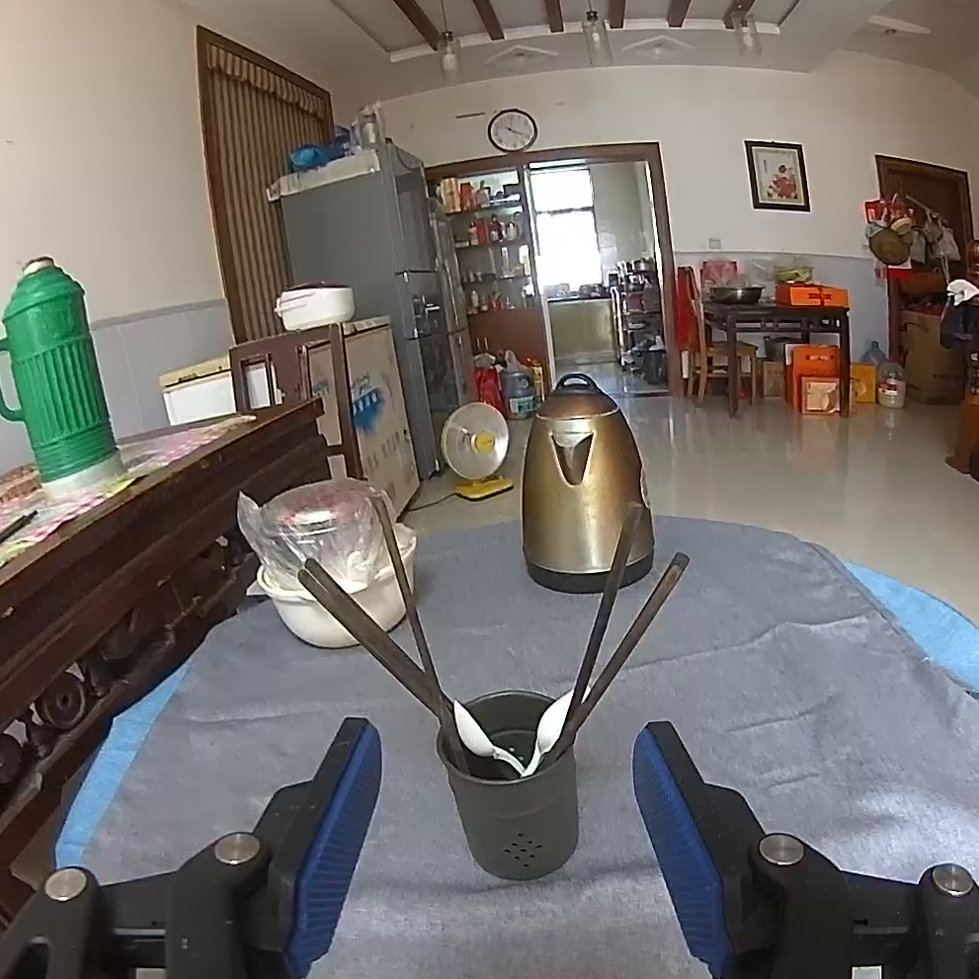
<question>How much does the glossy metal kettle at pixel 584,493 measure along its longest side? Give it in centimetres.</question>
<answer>24.9 cm</answer>
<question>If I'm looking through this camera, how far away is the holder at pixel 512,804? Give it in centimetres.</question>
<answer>32.3 cm</answer>
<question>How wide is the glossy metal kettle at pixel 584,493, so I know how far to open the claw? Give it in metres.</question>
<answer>0.136 m</answer>
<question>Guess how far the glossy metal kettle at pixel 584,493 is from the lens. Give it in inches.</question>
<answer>25.3 in</answer>
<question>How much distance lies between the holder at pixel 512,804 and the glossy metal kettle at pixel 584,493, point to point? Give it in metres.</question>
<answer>0.393 m</answer>
